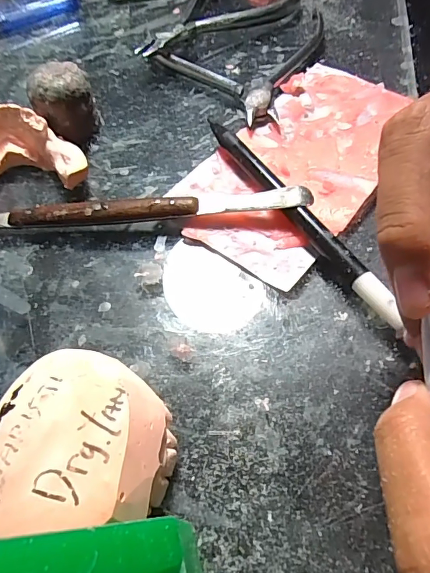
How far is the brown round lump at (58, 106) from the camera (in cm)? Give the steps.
Edges: (68, 61), (68, 141)
Physical size ≈ 4.1 cm
Apparent size = 141 − 61 = 80 px
Focal length ≈ 430 px
Depth = focal length × physical size / apparent size = 430 × 4.1 / 80 = 22.0 cm
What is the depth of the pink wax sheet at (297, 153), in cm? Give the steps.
Edges: (380, 85), (218, 253)
Physical size ≈ 11.5 cm
Apparent size = √((380 − 218)² + (253 − 85)²) = 233 px
Depth = focal length × physical size / apparent size = 430 × 11.5 / 233 = 21.2 cm
